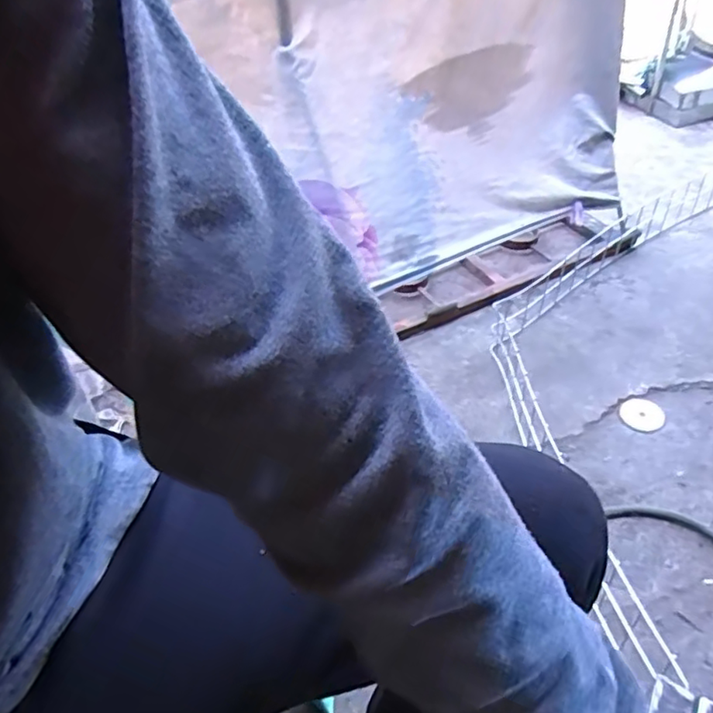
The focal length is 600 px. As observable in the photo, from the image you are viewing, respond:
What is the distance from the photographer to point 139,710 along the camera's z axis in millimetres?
336

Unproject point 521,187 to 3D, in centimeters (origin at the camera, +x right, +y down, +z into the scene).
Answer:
(35.4, -36.4, 129.6)

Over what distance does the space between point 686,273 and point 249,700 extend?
130.3 cm

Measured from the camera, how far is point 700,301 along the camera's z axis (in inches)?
49.34

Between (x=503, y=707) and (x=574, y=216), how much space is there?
128.9 cm

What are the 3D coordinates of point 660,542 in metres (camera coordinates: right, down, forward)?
(0.437, 0.268, 0.867)

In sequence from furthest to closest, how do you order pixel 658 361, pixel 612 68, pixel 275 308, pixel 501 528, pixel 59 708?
pixel 612 68
pixel 658 361
pixel 59 708
pixel 501 528
pixel 275 308

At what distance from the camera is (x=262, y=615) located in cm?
37.0

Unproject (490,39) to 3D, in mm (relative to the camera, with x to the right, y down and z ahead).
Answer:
(263, -621, 1179)

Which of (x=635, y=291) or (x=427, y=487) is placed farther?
(x=635, y=291)

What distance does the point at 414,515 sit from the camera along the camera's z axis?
206 millimetres

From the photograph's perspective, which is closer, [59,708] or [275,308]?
[275,308]

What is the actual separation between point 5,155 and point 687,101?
6.874 ft

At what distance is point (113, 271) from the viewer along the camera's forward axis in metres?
0.165

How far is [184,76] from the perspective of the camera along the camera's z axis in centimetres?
18.1

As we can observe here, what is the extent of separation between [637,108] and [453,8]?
0.962 metres

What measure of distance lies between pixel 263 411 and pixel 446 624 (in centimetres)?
10.6

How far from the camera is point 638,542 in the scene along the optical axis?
87.0 centimetres

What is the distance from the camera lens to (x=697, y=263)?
1.337 meters

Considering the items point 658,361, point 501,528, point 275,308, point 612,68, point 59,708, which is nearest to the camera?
point 275,308

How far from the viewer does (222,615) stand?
14.47 inches

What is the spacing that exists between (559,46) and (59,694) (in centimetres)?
135.1

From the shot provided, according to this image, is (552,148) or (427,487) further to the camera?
(552,148)
